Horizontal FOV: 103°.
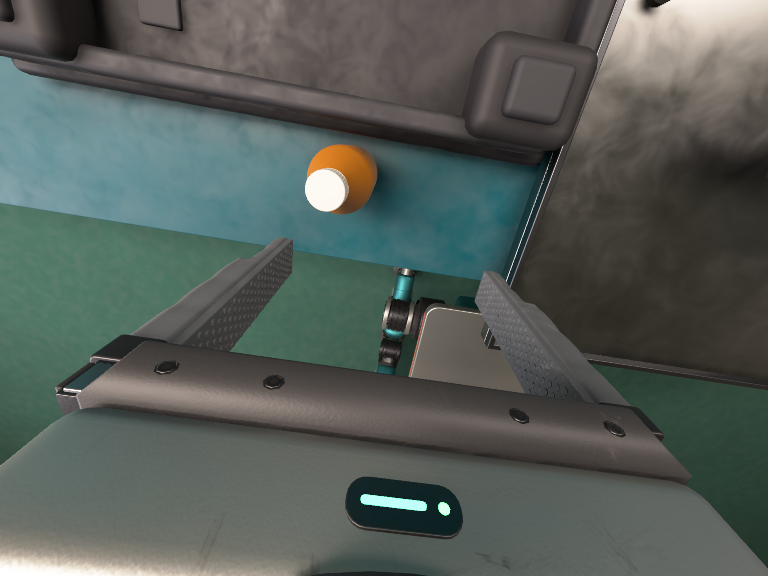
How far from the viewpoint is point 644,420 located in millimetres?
93

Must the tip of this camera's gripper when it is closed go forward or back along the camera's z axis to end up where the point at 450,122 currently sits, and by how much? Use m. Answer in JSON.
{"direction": "forward", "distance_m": 0.134}

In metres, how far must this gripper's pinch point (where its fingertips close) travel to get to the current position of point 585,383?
0.13

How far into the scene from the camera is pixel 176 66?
325 mm

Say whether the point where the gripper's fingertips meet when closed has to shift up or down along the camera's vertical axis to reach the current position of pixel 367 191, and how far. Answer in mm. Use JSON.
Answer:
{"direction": "up", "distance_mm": 90}

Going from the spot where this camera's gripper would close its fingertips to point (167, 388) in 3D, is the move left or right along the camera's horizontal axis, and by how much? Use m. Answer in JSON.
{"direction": "left", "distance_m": 0.048}

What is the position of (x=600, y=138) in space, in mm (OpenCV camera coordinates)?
(276, -190, 388)

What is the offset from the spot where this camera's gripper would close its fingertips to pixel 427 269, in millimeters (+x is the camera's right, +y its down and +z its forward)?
(68, -19, 286)

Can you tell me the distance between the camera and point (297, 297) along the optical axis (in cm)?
132.8

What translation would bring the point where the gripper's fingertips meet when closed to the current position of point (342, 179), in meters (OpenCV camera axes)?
(-0.037, -0.079, 0.046)

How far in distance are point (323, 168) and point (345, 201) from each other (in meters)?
0.04

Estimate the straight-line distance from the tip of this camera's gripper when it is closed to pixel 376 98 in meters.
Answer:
0.27

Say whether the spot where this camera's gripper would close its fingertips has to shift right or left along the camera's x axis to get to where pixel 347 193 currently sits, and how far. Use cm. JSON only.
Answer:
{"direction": "left", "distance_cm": 3.5}

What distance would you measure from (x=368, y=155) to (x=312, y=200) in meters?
0.16

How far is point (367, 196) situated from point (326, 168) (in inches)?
2.99

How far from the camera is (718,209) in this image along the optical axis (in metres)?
0.42

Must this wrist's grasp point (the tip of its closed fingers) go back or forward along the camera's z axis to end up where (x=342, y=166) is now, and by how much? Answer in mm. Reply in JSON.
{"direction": "forward", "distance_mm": 77}

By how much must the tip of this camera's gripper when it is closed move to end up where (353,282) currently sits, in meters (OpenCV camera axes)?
(-0.132, -0.012, 1.085)

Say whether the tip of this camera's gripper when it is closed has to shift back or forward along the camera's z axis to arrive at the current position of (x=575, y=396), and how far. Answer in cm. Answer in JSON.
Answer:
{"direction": "back", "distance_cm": 10.4}

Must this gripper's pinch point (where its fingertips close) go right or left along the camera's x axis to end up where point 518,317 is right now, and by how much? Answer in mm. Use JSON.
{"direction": "right", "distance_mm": 64}
